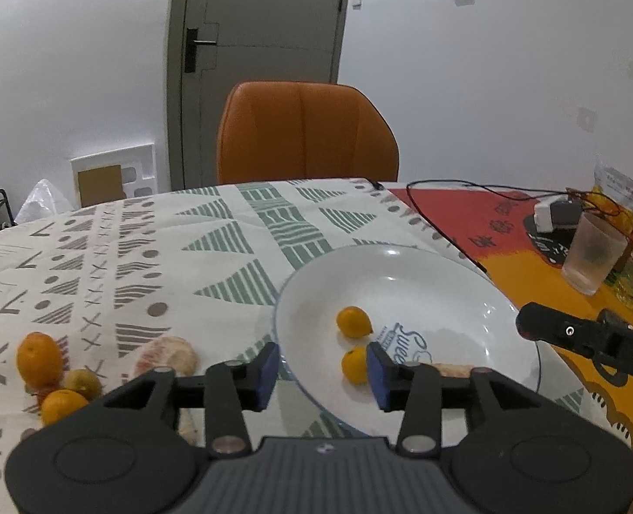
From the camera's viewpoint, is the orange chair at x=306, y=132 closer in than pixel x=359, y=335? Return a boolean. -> False
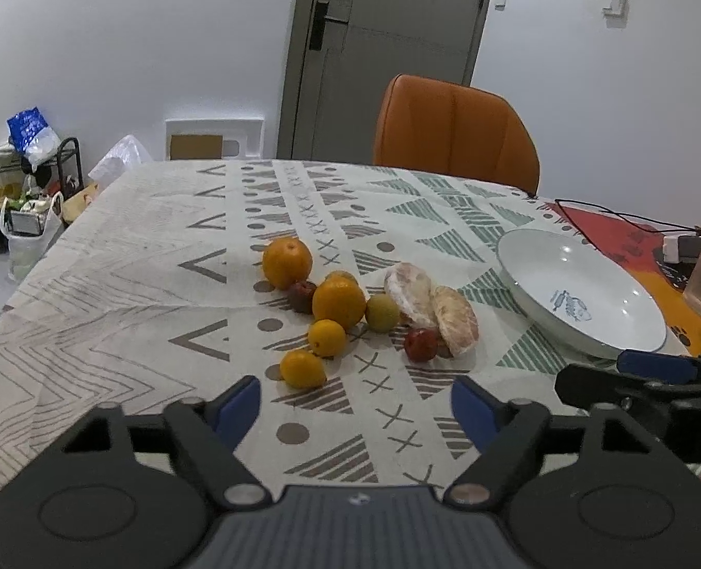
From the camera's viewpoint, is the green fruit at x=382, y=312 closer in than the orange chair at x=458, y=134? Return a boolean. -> True
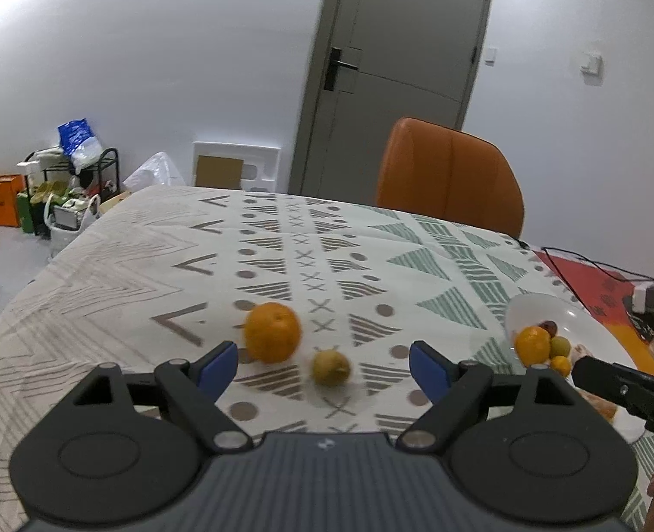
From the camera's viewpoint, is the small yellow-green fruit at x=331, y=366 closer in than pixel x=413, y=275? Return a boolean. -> True
